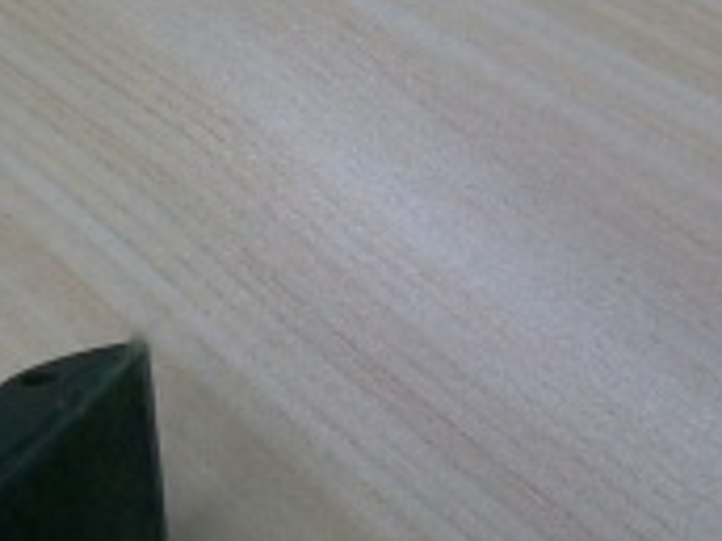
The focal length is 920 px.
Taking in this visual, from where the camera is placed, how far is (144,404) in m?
0.08

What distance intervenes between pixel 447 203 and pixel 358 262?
14 millimetres

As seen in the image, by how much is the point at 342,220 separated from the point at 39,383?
5.1 centimetres

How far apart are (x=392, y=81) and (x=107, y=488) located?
7.5cm

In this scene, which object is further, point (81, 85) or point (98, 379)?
point (81, 85)

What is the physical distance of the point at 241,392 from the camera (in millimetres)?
110

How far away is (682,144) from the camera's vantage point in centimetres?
11.8

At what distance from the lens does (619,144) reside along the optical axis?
0.12m

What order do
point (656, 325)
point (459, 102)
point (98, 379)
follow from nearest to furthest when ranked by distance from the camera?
point (98, 379) → point (656, 325) → point (459, 102)

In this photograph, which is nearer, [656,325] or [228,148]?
[656,325]

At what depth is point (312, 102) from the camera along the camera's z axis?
130mm

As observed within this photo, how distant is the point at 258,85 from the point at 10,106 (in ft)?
0.11

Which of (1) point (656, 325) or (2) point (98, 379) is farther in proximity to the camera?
(1) point (656, 325)

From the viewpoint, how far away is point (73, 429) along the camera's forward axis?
70mm

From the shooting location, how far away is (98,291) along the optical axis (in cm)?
11.9

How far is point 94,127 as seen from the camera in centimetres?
13.2

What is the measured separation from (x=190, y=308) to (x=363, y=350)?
0.02 m

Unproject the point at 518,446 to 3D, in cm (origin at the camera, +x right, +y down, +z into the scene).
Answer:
(1.8, 2.0, 10.2)

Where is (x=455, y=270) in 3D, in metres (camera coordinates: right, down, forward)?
(0.012, 0.000, 0.114)

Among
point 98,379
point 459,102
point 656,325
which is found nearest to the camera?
point 98,379

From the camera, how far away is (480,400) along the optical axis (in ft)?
0.34

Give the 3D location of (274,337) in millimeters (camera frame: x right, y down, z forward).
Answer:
(-10, 8, 113)
